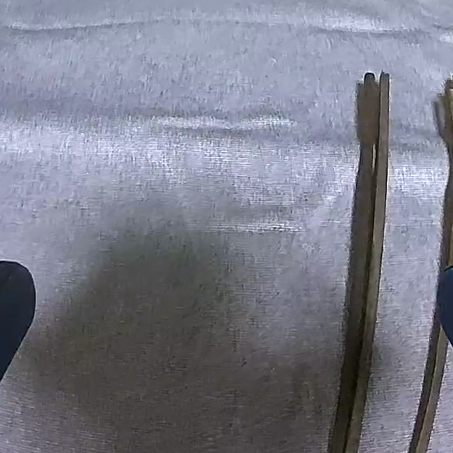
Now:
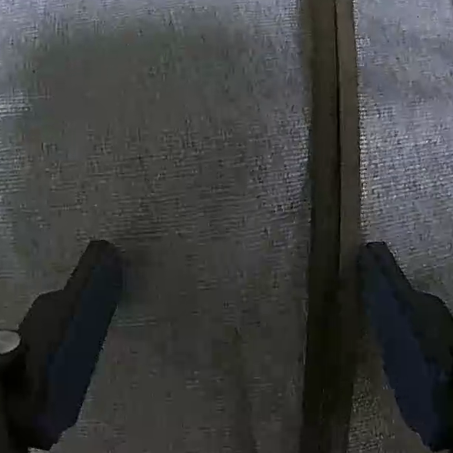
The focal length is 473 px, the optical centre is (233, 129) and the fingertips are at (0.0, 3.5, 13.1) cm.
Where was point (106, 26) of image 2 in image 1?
[244, 102]
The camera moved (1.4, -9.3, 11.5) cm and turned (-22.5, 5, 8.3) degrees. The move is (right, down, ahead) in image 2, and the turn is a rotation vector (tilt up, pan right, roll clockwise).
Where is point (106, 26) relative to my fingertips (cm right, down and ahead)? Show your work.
In image 1: (244, 102)
Lens distortion: small
With the camera's turn undone = (244, 102) rotated by (22.5, -5, -8.3) degrees = (182, -97)
Disparity in y = -97 - 26 = -123 px
Pixels from centre = -97 - 129 = -226 px
Depth = (focal length * move down - pixels from centre * move ahead) / disparity = (473 * (-9.3) - (-226) * 11.5) / (-123) = (-4398.9 - (-2599)) / (-123) = -1799.9 / (-123) = 14.6 cm
Right of the camera ~ -4.1 cm
Down from the camera ~ -3.3 cm
Offset = (right, down, depth) - fingertips = (-4.1, -3.3, 14.6) - (0.0, 3.5, 13.1) = (-4.1, -6.8, 1.5) cm
Between the fingers? no
